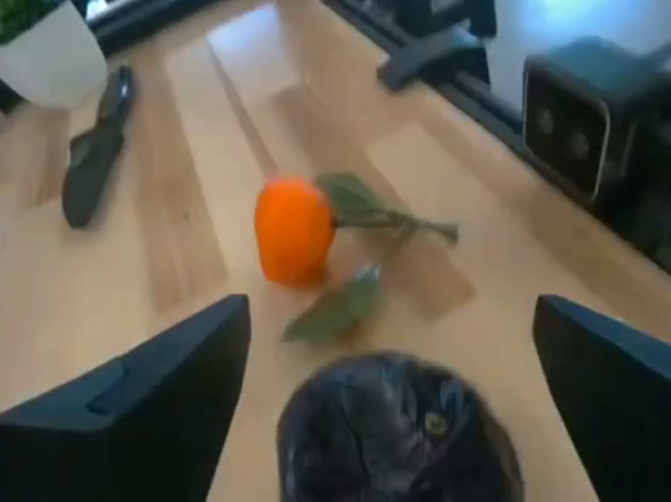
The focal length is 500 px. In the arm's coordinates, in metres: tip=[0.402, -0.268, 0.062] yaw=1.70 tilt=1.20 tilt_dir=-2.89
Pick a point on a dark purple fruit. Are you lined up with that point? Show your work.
Dark purple fruit: pixel (390, 426)
Going straight down, the gripper lands at: (423, 366)
Error right in the image ≈ -0.009 m
Error up in the image ≈ -0.015 m
Image right, in the arm's axes = (cos(yaw), sin(yaw)) = (cos(1.70), sin(1.70)) = (-0.129, 0.992)
Image up, in the arm's axes = (-sin(yaw), cos(yaw)) = (-0.992, -0.129)
Move = error right × image right + error up × image up = -0.009 × (-0.129, 0.992) + (-0.015) × (-0.992, -0.129) = (0.016, -0.007) m
New position = tip + move = (0.402, -0.268) + (0.016, -0.007) = (0.418, -0.275) m
Length of the move = √(0.016² + (-0.007)²) = 0.017 m
Lined up (within 0.02 m)? 0.017 < 0.02, so yes
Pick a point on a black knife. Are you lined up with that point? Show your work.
Black knife: pixel (94, 149)
Going straight down, the gripper lands at: (423, 366)
Error right in the image ≈ -0.207 m
Error up in the image ≈ 0.215 m
Image right, in the arm's axes = (cos(yaw), sin(yaw)) = (cos(1.70), sin(1.70)) = (-0.129, 0.992)
Image up, in the arm's axes = (-sin(yaw), cos(yaw)) = (-0.992, -0.129)
Move = error right × image right + error up × image up = -0.207 × (-0.129, 0.992) + 0.215 × (-0.992, -0.129) = (-0.187, -0.233) m
New position = tip + move = (0.402, -0.268) + (-0.187, -0.233) = (0.215, -0.501) m
Length of the move = √((-0.187)² + (-0.233)²) = 0.299 m
Lined up (within 0.02 m)? 0.299 ≥ 0.02, so no
